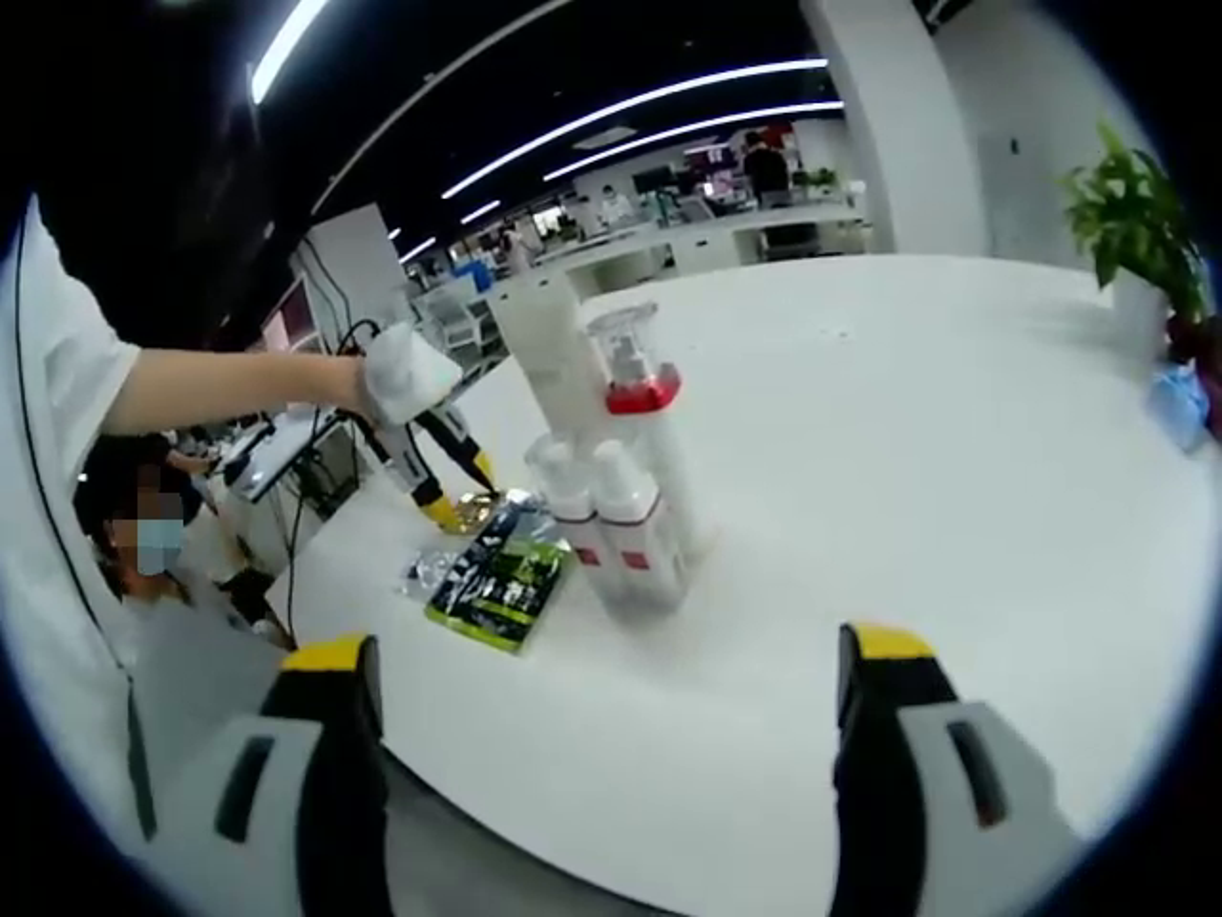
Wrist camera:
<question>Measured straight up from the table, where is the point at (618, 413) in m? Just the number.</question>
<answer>0.117</answer>
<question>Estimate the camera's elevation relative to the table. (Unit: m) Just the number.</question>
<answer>0.212</answer>
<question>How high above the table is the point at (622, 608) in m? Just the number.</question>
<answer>0.000</answer>
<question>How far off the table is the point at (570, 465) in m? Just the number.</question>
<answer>0.110</answer>
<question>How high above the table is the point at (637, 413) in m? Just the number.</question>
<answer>0.116</answer>
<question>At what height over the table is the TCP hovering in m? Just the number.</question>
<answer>0.098</answer>
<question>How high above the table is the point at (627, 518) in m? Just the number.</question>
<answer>0.083</answer>
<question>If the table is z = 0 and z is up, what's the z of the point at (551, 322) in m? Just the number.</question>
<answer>0.171</answer>
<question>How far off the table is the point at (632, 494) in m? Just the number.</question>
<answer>0.094</answer>
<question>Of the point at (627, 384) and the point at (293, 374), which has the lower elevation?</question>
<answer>point at (627, 384)</answer>
